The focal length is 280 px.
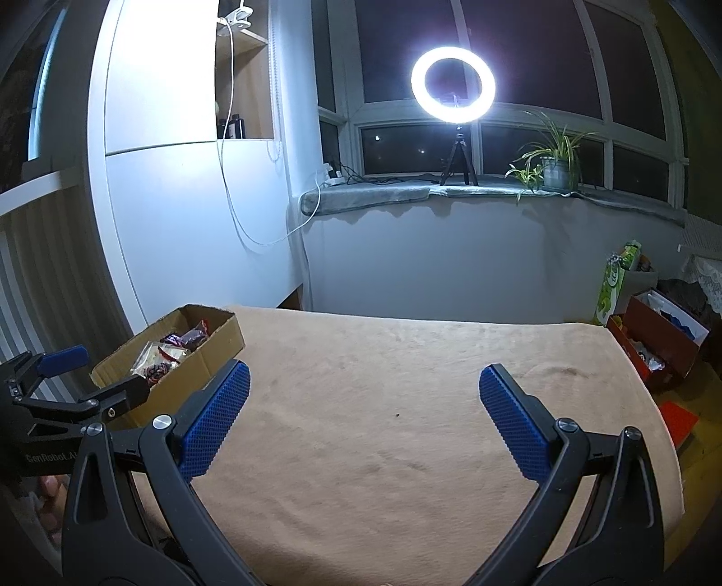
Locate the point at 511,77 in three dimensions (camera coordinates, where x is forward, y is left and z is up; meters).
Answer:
(1.049, -0.831, 1.156)

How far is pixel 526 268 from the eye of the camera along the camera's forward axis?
76.8 cm

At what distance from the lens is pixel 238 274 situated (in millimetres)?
678

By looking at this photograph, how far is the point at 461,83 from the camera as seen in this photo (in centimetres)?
103.9

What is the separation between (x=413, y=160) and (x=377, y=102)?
406 mm

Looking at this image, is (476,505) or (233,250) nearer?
(476,505)

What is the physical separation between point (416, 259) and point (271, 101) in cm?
72.1

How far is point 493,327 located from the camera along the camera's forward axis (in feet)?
1.42

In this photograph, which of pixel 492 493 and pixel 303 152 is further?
pixel 303 152

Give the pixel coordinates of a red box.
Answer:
(659, 334)

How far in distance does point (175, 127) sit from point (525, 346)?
774 millimetres

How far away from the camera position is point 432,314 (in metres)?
0.92

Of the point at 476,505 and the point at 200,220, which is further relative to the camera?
the point at 200,220

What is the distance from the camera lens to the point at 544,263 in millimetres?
743

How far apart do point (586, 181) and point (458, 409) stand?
165.7cm

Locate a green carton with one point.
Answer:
(616, 280)

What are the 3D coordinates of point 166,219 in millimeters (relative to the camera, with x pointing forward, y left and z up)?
(440, 388, 131)

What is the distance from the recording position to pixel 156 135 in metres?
0.37

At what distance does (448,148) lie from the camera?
1360 millimetres
